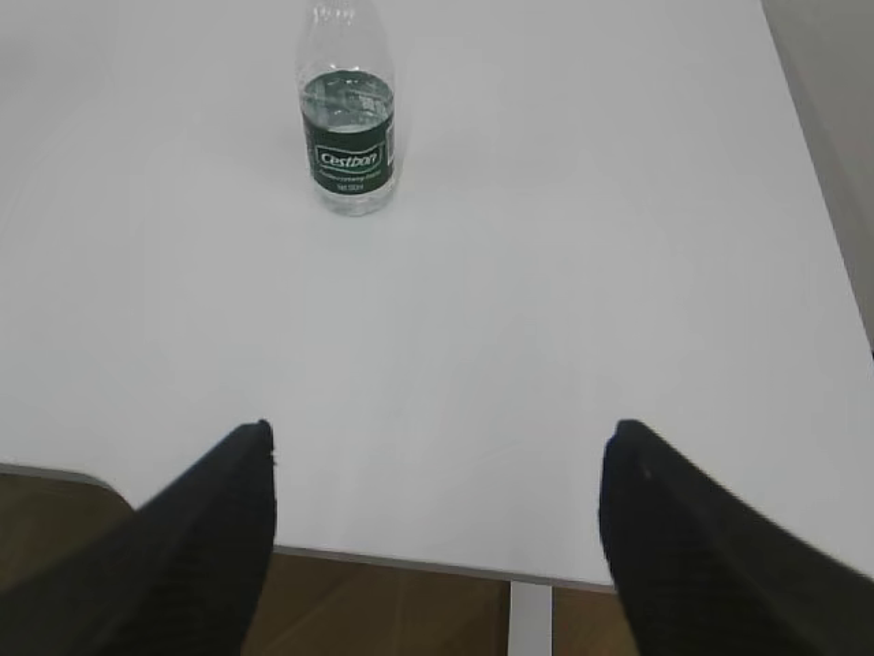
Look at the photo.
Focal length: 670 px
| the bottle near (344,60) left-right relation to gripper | left |
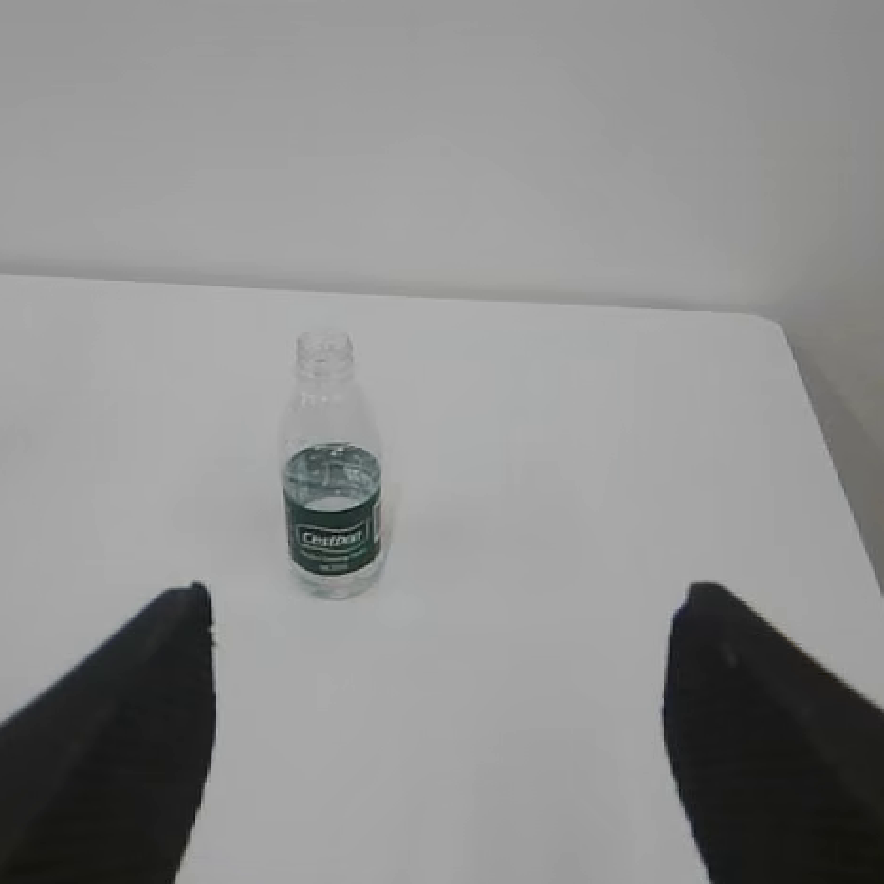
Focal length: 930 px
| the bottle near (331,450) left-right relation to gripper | left |
